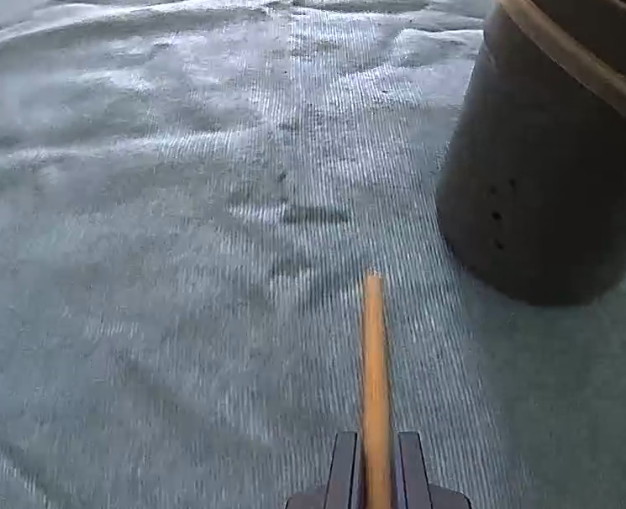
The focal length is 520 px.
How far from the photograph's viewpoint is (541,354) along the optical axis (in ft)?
0.469

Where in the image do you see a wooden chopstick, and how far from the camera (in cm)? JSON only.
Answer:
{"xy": [375, 343], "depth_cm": 13.8}

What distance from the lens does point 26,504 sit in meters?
0.112

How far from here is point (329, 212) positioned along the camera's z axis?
171mm

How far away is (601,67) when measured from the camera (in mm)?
88

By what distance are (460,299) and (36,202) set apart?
0.153 m

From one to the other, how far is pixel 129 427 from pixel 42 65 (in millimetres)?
194

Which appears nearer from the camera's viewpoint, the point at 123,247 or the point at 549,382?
the point at 549,382

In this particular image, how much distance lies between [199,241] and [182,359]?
0.133 feet

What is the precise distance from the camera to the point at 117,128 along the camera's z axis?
19.4 centimetres

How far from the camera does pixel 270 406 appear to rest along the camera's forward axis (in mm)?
132

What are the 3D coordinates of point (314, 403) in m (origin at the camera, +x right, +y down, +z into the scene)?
(0.000, 0.039, 0.133)

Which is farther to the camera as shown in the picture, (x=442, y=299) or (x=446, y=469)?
(x=442, y=299)

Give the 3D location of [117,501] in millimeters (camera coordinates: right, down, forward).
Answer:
(-52, 61, 115)

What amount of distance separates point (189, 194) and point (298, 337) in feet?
0.215

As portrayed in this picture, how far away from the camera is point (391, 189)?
0.178m

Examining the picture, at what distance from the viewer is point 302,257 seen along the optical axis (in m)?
0.160

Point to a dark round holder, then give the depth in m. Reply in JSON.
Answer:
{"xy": [585, 159], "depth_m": 0.106}
